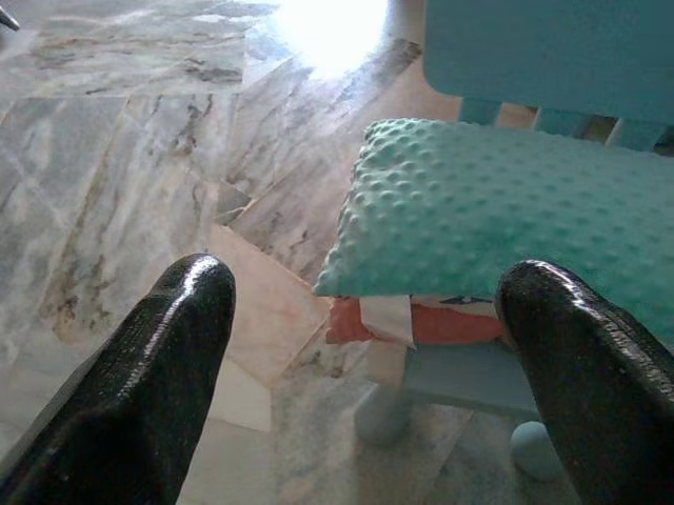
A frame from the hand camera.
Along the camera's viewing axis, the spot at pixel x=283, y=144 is 1.151 m out.
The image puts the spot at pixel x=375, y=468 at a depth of 0.724 m.
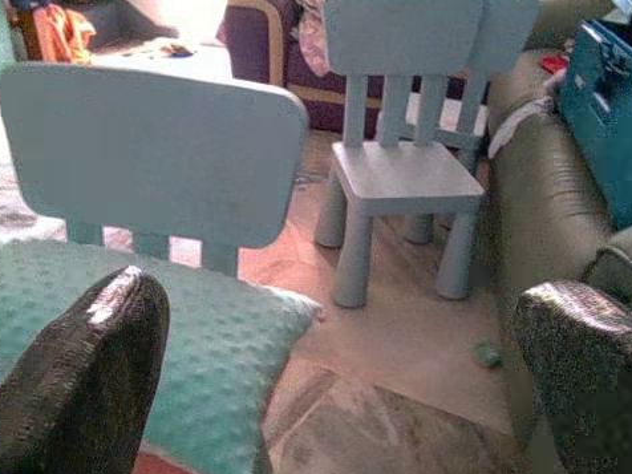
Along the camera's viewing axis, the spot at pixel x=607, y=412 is 0.077 m out.
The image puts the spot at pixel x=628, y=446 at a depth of 0.073 m.
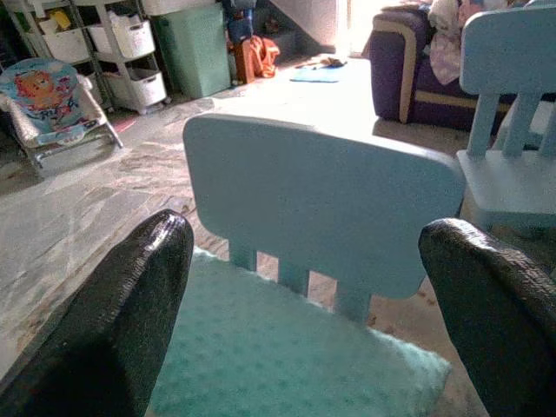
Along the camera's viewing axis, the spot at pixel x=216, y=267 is 0.516 m out.
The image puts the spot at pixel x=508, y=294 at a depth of 0.066 m.
